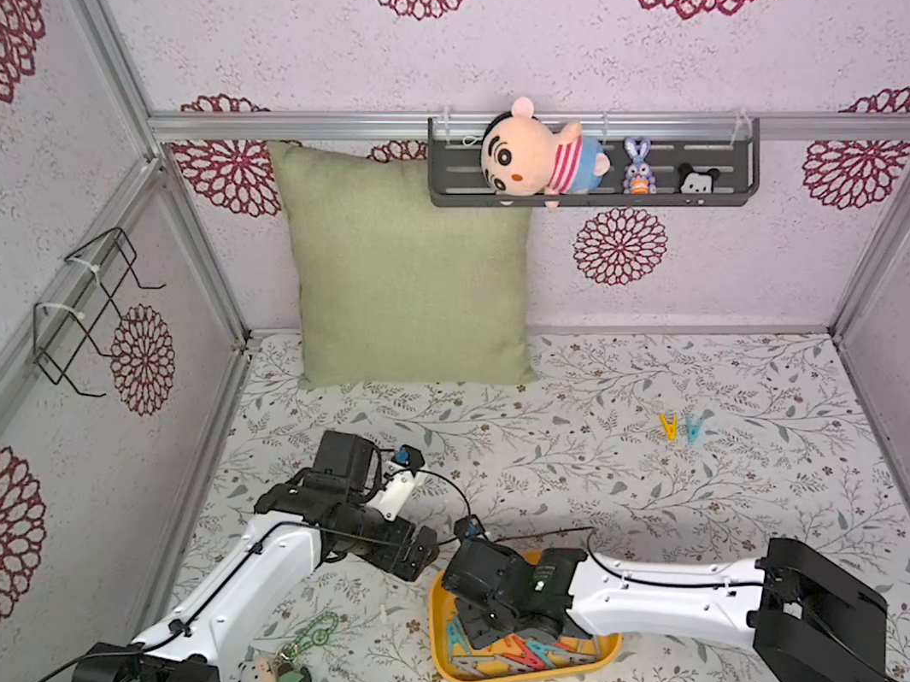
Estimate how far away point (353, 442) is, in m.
0.703
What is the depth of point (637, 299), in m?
1.250
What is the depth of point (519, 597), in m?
0.651
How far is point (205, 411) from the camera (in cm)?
117.8
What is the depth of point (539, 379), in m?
1.173
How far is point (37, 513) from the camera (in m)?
0.762
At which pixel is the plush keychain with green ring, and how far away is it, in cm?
(277, 672), 82.5 cm
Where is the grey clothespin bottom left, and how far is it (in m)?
(466, 662), 0.836 m
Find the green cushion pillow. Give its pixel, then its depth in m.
(413, 272), 1.000 m
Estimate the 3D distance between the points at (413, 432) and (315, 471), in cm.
40.7
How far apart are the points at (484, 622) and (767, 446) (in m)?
0.595
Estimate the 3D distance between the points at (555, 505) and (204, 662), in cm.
63.3
